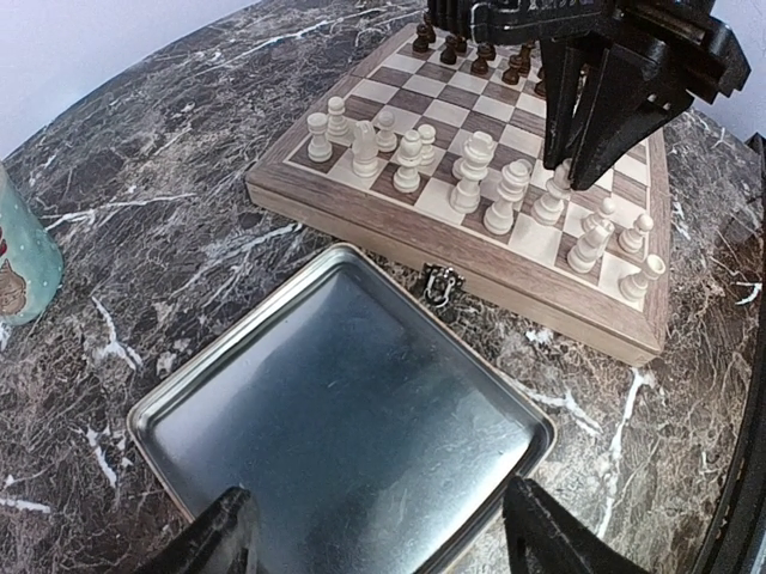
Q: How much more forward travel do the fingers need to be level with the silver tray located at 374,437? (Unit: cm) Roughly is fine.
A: 9
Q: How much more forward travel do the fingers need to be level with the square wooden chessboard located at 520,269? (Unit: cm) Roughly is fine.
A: 15
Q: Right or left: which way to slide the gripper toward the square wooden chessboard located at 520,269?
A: right
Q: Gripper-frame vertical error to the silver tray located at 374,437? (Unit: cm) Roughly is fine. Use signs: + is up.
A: -6
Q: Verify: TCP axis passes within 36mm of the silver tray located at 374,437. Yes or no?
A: No
